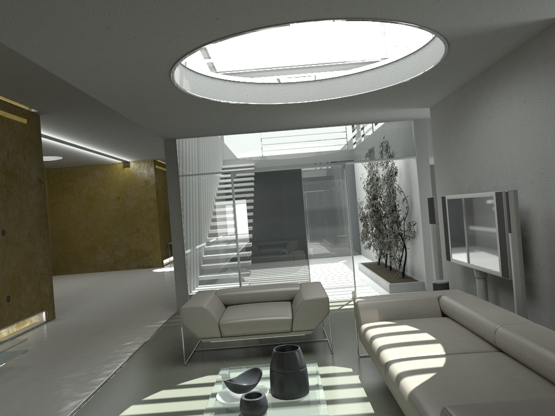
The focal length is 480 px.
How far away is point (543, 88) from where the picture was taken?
382cm

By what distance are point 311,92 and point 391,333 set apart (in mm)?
3026

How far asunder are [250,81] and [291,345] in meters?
3.22

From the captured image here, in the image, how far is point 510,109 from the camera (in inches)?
172

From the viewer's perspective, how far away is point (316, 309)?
472 cm

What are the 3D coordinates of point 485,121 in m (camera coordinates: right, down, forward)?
(2.13, -0.89, 4.92)

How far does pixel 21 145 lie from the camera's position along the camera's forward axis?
715cm

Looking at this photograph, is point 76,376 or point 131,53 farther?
point 76,376

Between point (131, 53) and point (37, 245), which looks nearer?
point (131, 53)

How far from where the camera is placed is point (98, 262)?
14667mm

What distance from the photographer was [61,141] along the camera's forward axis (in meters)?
10.3

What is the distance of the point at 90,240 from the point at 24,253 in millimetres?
7956

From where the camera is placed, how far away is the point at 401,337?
3623mm

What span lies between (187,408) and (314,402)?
1.12 metres

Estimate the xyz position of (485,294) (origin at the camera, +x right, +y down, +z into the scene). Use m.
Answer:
(2.12, 0.88, 4.91)

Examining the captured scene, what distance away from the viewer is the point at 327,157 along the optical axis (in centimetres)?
748

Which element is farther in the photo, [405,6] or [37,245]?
[37,245]

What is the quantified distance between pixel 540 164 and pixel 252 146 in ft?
14.5

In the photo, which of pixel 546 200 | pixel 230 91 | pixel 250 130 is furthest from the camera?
pixel 250 130

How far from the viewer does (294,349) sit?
337cm

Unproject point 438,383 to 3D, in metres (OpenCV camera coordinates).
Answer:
(0.90, 0.97, 2.67)

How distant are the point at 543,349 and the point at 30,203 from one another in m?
6.99

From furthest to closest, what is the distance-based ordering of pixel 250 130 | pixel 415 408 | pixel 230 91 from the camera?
pixel 250 130 > pixel 230 91 > pixel 415 408
